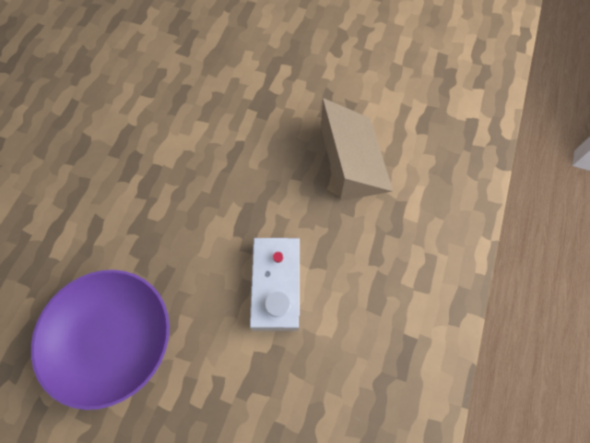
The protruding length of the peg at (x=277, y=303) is 10 millimetres.
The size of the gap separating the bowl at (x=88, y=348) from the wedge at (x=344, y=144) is 241 millimetres.
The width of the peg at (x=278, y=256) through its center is 12 millimetres.
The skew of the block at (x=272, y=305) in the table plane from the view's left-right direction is 90°.
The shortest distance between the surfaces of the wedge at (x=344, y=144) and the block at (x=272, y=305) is 79 millimetres.
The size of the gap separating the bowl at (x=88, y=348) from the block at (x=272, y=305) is 85 millimetres.
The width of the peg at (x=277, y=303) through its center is 26 millimetres.
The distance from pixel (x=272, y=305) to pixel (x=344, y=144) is 210 millimetres.
